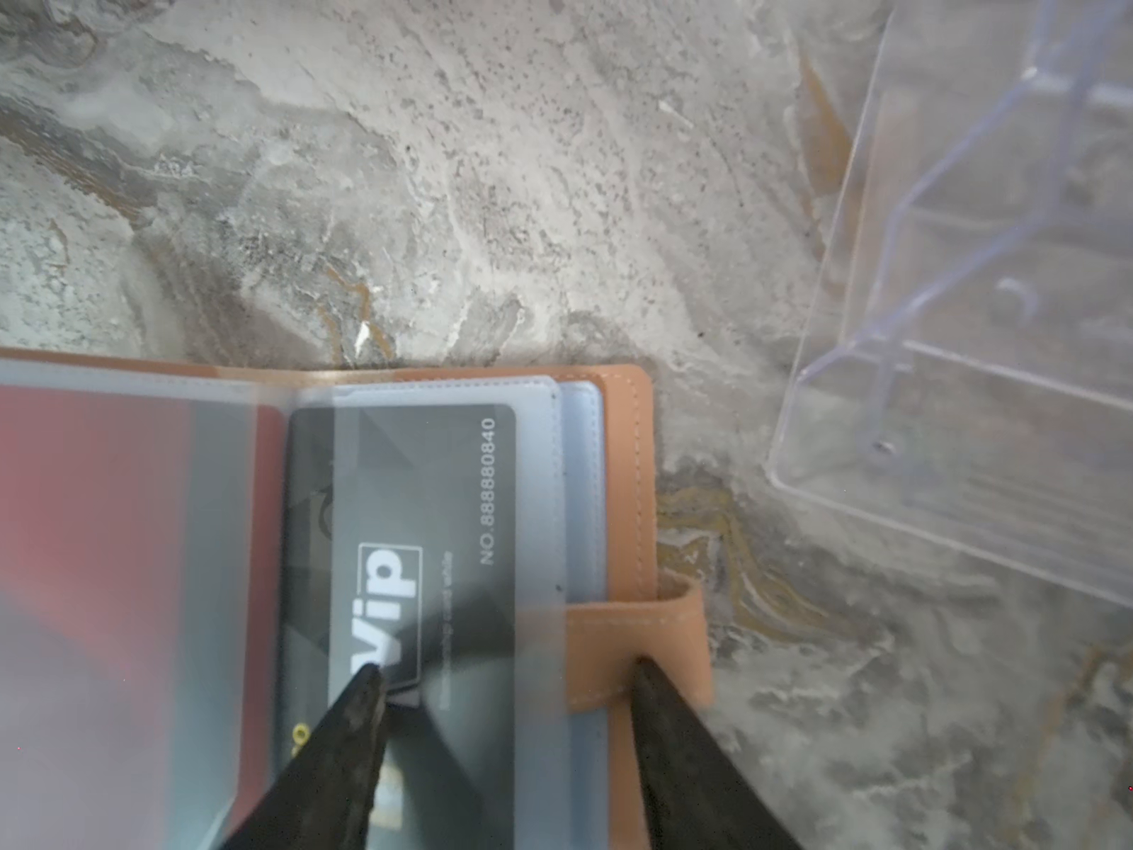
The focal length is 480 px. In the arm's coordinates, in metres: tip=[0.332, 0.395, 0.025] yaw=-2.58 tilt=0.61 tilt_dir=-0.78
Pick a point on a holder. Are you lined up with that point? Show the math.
Holder: at (629, 455)
Going straight down, the gripper lands at: (514, 690)
Gap right in the image: about 0.023 m
Gap up in the image: about 0.044 m
Image right, in the arm's axes = (cos(yaw), sin(yaw)) = (cos(-2.58), sin(-2.58)) = (-0.846, -0.533)
Image up, in the arm's axes = (-sin(yaw), cos(yaw)) = (0.533, -0.846)
Move = gap right * image right + gap up * image up = 0.023 * (-0.846, -0.533) + 0.044 * (0.533, -0.846) = (0.004, -0.049) m
Goal = tip + move = (0.332, 0.395) + (0.004, -0.049) = (0.336, 0.346) m
Length of the move = sqrt(0.004^2 + (-0.049)^2) = 0.049 m
Lined up (within 0.02 m)? 0.049 >= 0.02, so no
